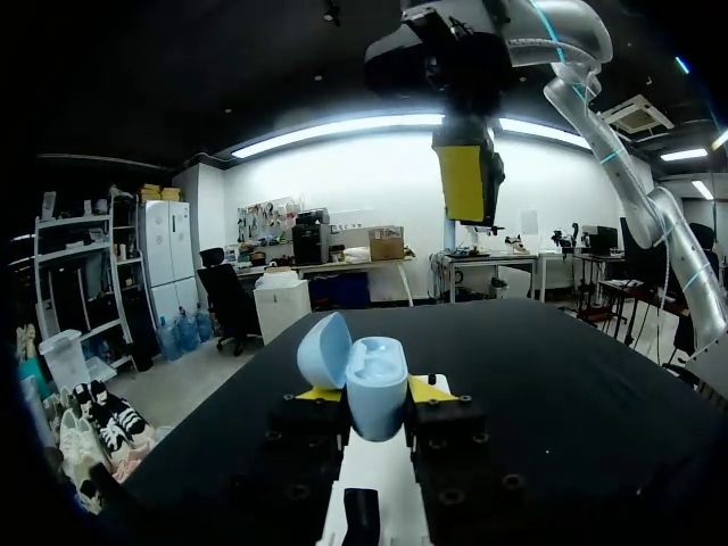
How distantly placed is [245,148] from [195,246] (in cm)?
152.2

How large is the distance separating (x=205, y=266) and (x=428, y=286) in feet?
8.45

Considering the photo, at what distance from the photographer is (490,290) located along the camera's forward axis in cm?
286.3

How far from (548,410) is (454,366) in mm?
160

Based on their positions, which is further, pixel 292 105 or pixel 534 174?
pixel 534 174

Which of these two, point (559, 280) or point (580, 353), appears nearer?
point (580, 353)

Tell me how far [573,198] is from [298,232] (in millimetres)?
3924

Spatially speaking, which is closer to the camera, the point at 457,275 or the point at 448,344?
the point at 448,344

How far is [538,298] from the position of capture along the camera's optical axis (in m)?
2.60

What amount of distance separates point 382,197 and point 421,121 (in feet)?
3.70

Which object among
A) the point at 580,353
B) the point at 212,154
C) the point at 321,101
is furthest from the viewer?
the point at 212,154

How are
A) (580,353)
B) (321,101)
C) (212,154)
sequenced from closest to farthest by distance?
(580,353) → (321,101) → (212,154)

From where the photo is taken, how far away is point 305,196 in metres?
3.03

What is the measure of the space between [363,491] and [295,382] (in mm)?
241

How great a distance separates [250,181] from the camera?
3062 mm

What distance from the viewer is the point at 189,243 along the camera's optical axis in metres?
2.53

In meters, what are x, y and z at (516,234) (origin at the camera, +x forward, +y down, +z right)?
(2.727, -0.674, 1.780)

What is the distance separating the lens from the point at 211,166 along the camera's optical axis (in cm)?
271.4

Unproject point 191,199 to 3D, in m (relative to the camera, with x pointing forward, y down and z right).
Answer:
(2.531, -1.271, -2.762)

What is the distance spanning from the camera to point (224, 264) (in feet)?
5.85

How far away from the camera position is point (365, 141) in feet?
9.39

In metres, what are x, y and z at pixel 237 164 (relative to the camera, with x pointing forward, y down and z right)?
(3.036, -1.995, -2.341)

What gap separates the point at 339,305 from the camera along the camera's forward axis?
2.81 meters
